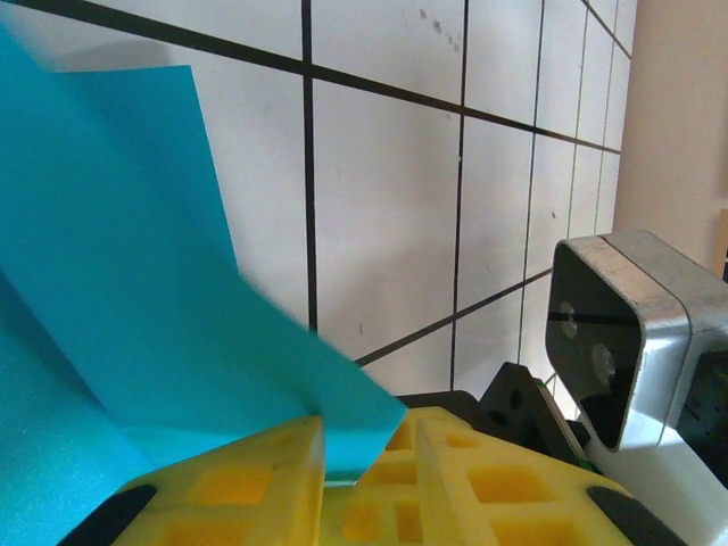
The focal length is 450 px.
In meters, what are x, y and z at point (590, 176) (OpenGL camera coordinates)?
(0.213, 0.092, -0.417)

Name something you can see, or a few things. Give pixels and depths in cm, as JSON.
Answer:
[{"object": "paper", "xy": [137, 284], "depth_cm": 8.9}]

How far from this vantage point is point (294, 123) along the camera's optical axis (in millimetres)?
132

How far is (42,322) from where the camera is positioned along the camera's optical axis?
83 millimetres

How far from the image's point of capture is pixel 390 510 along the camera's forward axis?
4.40 inches

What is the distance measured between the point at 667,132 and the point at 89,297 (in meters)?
0.623

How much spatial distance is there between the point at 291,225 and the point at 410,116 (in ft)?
0.245

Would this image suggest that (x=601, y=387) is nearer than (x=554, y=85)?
Yes

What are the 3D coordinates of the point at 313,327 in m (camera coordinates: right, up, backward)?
(-0.016, -0.017, -0.149)

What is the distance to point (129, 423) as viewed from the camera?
9.7 centimetres

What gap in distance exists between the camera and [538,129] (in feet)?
0.960

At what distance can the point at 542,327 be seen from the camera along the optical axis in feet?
1.157

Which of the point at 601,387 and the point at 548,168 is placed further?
the point at 548,168

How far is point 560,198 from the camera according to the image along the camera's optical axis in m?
0.348

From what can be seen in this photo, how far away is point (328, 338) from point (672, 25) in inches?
23.22

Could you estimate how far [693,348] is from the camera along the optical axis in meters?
0.087

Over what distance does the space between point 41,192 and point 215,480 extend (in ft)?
0.197

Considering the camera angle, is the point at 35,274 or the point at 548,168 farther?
the point at 548,168
